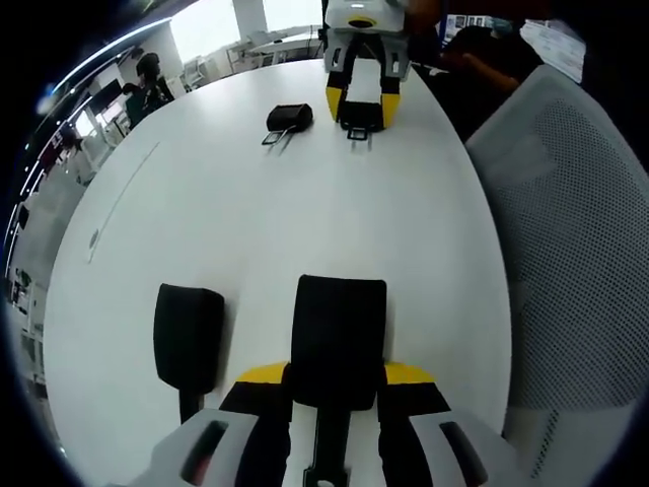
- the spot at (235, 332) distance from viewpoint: 0.134 m
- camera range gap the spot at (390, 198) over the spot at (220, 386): 0.056 m
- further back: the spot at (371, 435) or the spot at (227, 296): the spot at (227, 296)
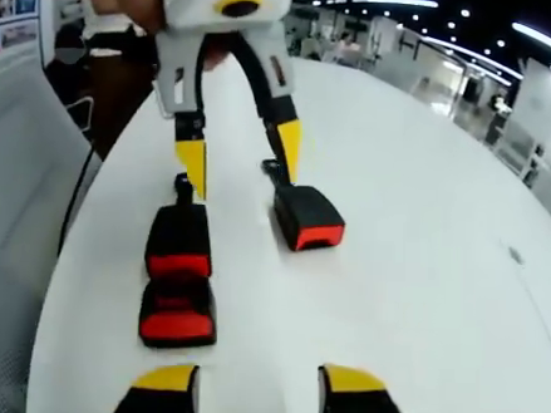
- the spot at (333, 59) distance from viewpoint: 4.682 m
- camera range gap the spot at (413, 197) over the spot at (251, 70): 0.156 m
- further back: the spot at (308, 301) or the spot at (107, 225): the spot at (107, 225)
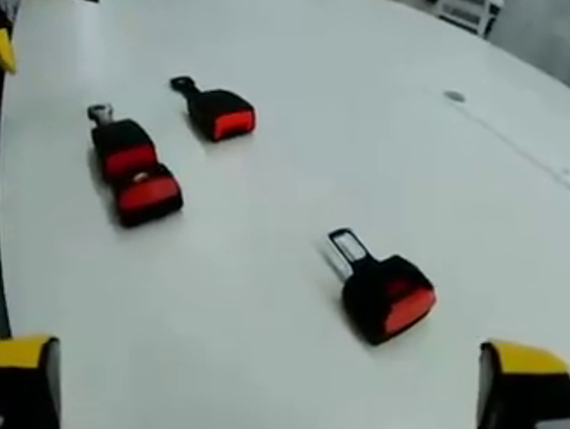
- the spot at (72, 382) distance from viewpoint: 0.172 m
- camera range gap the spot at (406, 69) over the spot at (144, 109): 0.197 m
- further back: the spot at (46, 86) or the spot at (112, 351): the spot at (46, 86)
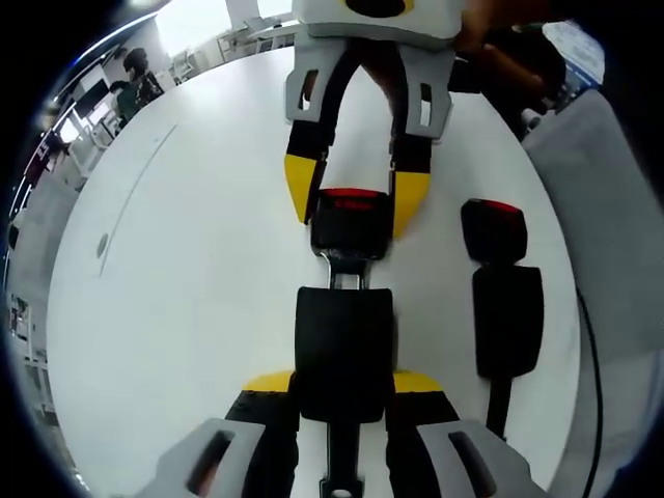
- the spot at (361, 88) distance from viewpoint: 0.239 m
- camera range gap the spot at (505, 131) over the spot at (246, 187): 0.030 m
